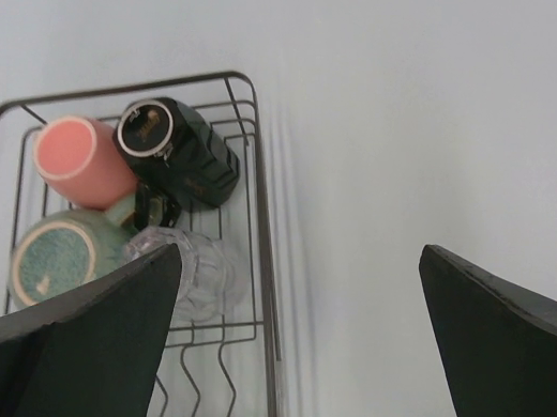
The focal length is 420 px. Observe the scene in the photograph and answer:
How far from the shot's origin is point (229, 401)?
0.394m

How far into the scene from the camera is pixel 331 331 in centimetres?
39.2

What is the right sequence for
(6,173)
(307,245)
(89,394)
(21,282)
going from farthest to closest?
1. (6,173)
2. (307,245)
3. (21,282)
4. (89,394)

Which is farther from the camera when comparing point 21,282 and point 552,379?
point 21,282

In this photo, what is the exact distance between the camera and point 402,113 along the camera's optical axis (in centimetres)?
43.4

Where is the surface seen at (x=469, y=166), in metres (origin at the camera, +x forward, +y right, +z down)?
(0.407, 0.191, -0.042)

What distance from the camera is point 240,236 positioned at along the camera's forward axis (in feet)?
1.408

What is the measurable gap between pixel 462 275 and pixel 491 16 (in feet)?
1.472

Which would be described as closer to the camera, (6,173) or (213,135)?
(213,135)

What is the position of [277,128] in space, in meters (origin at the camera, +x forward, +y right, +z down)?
(0.455, 0.000, -0.087)

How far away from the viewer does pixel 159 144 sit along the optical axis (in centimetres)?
32.3

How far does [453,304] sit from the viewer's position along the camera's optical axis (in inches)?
4.56

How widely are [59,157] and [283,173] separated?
0.673ft

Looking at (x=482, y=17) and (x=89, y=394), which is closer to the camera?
(x=89, y=394)

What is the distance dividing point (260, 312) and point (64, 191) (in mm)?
203

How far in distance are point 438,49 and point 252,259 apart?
30.3cm

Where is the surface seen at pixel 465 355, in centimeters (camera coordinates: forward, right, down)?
(10.7, 4.9, 3.9)

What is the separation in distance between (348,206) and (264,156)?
0.105m

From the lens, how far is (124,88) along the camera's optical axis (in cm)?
37.2

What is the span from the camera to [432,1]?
463mm

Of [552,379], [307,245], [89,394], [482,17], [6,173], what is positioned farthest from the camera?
[6,173]

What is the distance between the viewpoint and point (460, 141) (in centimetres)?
41.6

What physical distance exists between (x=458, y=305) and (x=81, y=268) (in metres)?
0.307
